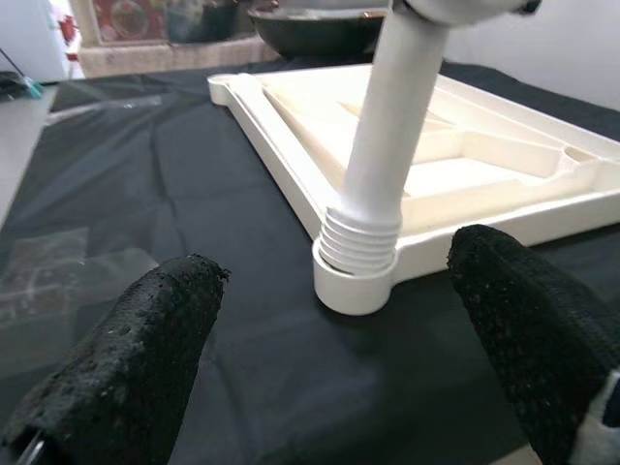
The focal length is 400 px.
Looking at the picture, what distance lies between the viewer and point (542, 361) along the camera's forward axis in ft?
0.219

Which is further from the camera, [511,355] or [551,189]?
[551,189]

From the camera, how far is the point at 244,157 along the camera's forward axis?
0.459 metres

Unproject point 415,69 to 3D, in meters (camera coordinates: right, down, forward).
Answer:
(0.045, -0.073, 0.176)

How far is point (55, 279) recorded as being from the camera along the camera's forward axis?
0.288 m

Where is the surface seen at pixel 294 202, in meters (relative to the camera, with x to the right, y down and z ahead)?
(-0.019, -0.027, 0.357)

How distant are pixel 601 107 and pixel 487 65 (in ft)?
0.865

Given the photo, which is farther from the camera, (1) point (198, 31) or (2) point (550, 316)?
(1) point (198, 31)

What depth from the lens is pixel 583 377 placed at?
59 mm

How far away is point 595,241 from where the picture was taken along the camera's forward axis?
1.051 ft

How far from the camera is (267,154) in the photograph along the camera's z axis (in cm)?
42.6

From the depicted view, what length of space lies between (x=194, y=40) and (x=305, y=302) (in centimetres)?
103.9

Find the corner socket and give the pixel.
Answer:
(357, 282)

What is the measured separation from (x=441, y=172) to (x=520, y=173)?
0.086m

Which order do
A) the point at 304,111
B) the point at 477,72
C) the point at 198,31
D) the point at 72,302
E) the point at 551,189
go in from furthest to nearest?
the point at 198,31 > the point at 477,72 > the point at 304,111 > the point at 551,189 > the point at 72,302

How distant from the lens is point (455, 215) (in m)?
0.311

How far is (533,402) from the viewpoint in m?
0.069

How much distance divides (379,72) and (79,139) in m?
0.466
